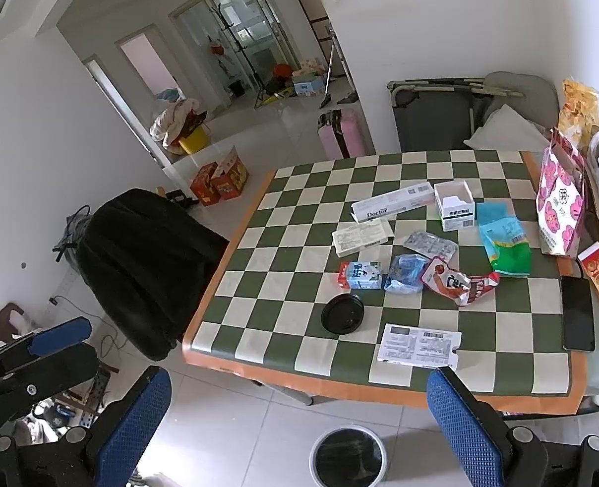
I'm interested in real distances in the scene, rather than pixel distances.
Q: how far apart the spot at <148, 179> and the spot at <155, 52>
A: Looks like 2516 mm.
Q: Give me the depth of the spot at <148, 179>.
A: Roughly 2607 mm from the viewpoint.
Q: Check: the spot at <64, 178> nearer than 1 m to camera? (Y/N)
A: N
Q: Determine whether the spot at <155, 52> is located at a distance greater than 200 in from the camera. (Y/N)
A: N
